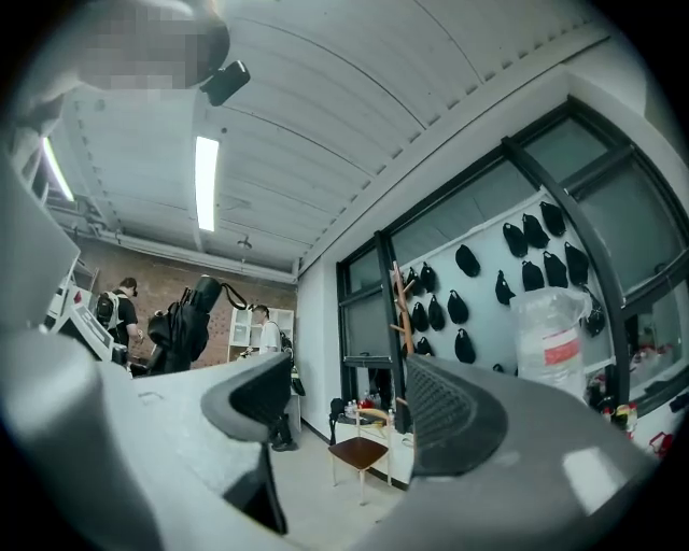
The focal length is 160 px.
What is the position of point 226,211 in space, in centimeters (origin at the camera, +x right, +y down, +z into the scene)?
(-160.3, -88.8, 186.4)

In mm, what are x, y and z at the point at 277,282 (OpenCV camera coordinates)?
(-1353, 126, 3172)

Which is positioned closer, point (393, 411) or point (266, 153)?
point (266, 153)

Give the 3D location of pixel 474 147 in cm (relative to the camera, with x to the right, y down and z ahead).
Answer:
(113.1, -111.6, 96.6)

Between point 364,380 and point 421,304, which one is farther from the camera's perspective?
point 364,380

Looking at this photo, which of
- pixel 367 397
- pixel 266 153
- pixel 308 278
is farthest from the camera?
pixel 308 278

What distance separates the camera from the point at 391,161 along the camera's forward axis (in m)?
1.460

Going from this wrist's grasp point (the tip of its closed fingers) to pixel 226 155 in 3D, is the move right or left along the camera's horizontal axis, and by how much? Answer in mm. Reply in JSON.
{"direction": "left", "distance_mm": 1165}

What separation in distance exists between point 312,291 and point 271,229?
1177 mm

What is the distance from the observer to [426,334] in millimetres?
1328

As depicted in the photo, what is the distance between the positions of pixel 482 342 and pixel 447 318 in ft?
1.135

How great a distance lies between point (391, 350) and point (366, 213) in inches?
60.00

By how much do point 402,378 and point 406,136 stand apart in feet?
7.478

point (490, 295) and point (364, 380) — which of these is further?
point (364, 380)

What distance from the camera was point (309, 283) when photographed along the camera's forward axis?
2880 millimetres

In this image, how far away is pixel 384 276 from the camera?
5.761 ft

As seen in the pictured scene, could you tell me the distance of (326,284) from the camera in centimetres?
246.4

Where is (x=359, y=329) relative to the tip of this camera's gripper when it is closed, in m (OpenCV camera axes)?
(0.202, 0.640, 1.938)

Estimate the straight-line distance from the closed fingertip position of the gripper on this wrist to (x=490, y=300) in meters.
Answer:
1.380

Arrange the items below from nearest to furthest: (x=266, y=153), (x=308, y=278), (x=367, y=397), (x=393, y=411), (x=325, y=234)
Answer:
(x=266, y=153)
(x=393, y=411)
(x=367, y=397)
(x=325, y=234)
(x=308, y=278)

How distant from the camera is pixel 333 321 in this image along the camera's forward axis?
227.2 centimetres

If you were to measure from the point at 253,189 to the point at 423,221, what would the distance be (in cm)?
199.0

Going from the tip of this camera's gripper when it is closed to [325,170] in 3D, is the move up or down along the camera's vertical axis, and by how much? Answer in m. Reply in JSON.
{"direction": "up", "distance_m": 1.173}

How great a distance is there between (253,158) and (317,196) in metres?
0.824

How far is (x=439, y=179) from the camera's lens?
131.7 centimetres

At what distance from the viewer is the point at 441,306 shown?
1.274 meters

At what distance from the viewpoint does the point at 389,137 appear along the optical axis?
4.025ft
